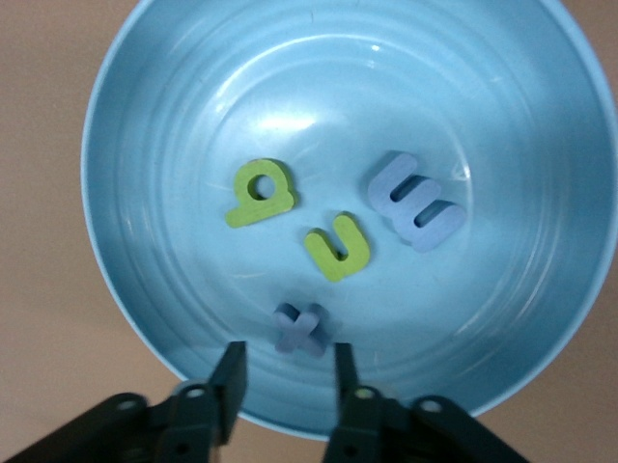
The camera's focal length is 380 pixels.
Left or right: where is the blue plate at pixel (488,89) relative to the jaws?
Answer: Right
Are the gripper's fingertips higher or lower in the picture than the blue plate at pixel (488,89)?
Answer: Lower
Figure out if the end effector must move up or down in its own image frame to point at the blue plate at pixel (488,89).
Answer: Up
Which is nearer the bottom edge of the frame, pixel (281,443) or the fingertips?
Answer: Pixel (281,443)
